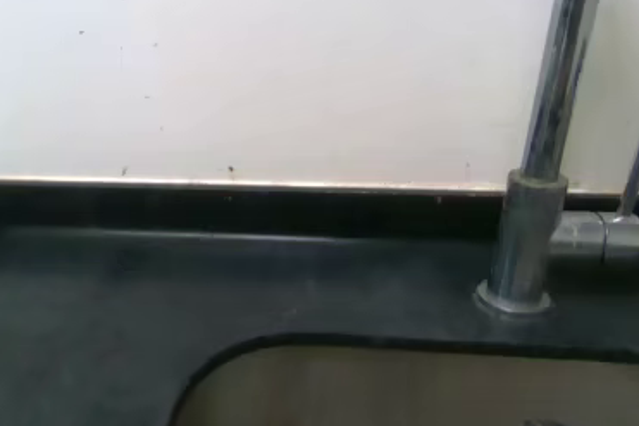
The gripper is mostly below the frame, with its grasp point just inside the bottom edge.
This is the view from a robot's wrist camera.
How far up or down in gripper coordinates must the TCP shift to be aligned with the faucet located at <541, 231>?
down 0.097 meters

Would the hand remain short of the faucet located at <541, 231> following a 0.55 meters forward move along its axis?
nope

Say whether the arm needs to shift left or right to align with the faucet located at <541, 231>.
right

